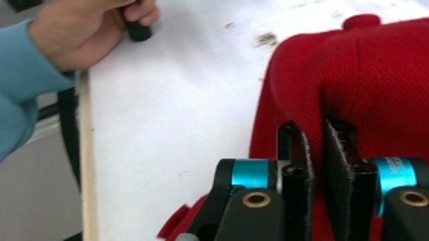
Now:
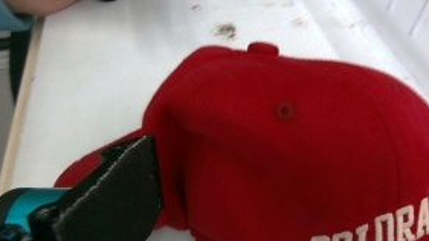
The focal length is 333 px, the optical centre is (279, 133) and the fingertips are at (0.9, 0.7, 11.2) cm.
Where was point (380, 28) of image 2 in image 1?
out of view
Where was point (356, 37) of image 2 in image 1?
[403, 14]
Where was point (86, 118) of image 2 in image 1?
[154, 156]
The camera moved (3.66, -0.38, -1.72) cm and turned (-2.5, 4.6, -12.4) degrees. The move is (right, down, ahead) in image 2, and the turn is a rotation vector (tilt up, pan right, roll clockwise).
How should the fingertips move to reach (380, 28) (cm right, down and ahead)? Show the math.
Same point in image 1: out of view, so can't triangulate
Depth by eye ≈ 32.9 cm
Right of the camera ≈ 10.1 cm
Down from the camera ≈ -10.5 cm
Offset = (right, down, depth) - fingertips = (10.1, -10.5, 32.9) - (0.9, 0.7, 11.2) = (9.2, -11.2, 21.7) cm
Between the fingers? no
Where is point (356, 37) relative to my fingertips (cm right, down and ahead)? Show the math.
Same point in image 1: (403, 14)
Lens distortion: small
Corrected for the turn = (403, 14) rotated by (2.5, -4.6, 12.4) degrees = (399, 28)
Disparity in x = 399 - 356 = 43 px
Pixels from centre = 399 - 279 = 120 px
Depth = (focal length * move right - pixels from centre * move ahead) / disparity = (333 * 3.66 - 120 * (-1.72)) / 43 = (1218.78 - (-206.4)) / 43 = 1425.18 / 43 = 33.1 cm
Right of the camera = (x - centre x) * depth / focal length = (356 - 279) * 33.1 / 333 = 7.7 cm
Down from the camera = (y - centre y) * depth / focal length = (37 - 133) * 33.1 / 333 = -9.5 cm
Offset = (right, down, depth) - fingertips = (7.7, -9.5, 33.1) - (0.9, 0.7, 11.2) = (6.8, -10.2, 21.9) cm
Between the fingers? no
